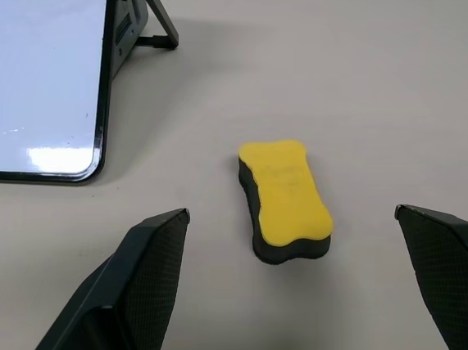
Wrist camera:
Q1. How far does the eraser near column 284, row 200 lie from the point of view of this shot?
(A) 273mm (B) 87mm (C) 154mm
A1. C

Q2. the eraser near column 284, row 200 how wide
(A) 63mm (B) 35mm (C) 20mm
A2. B

